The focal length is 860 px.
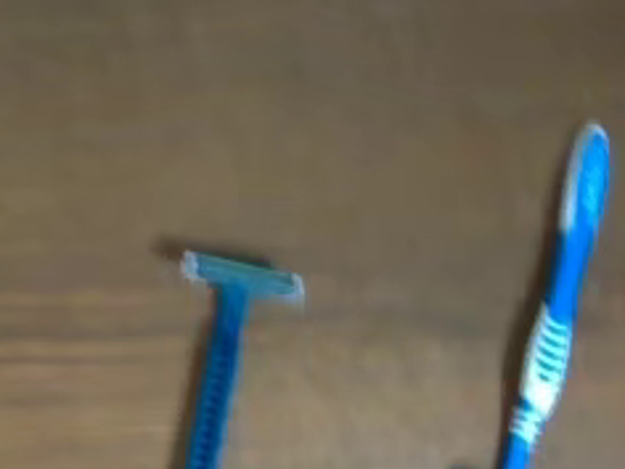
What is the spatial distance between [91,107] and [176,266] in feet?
0.243

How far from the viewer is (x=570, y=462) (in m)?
0.364

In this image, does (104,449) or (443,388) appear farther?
(443,388)

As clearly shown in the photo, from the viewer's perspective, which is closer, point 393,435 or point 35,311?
point 35,311

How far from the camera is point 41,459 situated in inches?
12.14

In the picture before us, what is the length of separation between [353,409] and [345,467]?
2.3 cm

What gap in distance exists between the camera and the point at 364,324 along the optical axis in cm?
35.5

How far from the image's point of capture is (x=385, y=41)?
0.385 meters

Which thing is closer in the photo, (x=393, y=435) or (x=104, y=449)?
(x=104, y=449)

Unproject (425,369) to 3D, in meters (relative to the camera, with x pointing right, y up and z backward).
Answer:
(0.042, -0.054, -0.357)

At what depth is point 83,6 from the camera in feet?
1.161

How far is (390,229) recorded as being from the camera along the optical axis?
1.202 feet

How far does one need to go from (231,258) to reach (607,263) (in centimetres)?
15.3

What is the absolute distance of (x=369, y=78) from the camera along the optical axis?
0.379m

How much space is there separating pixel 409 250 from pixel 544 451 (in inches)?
3.70

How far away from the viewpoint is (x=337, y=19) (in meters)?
0.382

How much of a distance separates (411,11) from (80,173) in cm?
15.6

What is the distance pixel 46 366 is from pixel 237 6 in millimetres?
170

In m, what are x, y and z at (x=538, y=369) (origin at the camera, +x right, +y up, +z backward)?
(0.084, -0.053, -0.358)

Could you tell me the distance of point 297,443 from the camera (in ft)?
1.104

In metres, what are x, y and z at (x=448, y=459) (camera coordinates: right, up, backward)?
(0.051, -0.088, -0.351)
